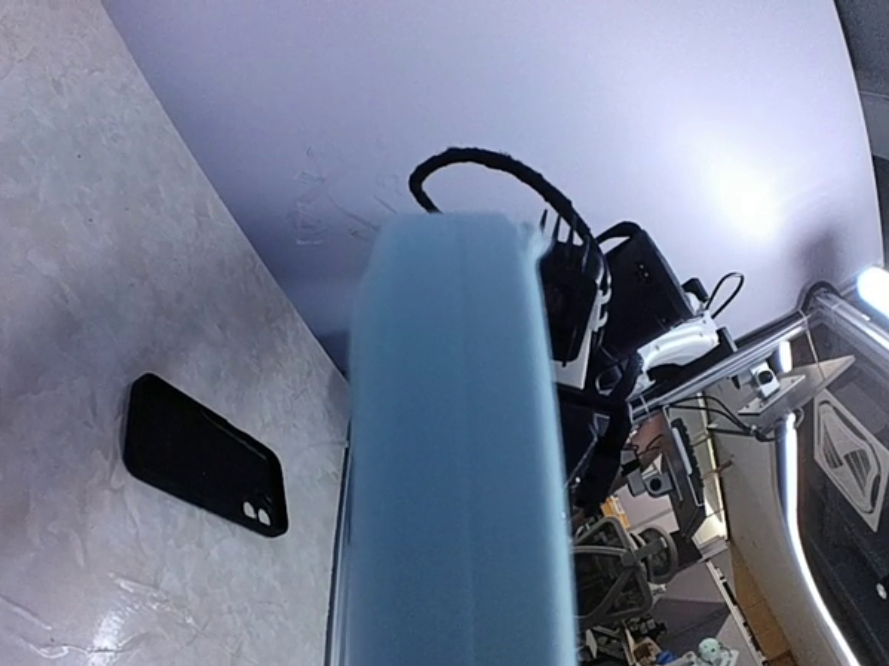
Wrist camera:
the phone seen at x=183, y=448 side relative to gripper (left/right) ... left
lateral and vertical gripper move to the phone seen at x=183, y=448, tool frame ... left by 17.0 cm, then down by 10.6 cm
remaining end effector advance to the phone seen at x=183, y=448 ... 19.5 cm
